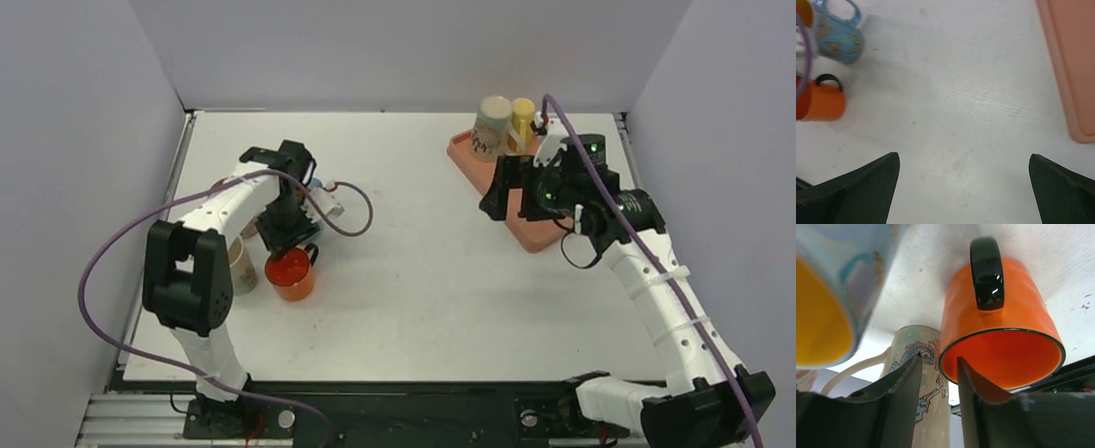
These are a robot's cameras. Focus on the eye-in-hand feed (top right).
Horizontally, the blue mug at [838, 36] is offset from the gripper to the left.
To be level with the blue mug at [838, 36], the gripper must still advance 31.8 cm.
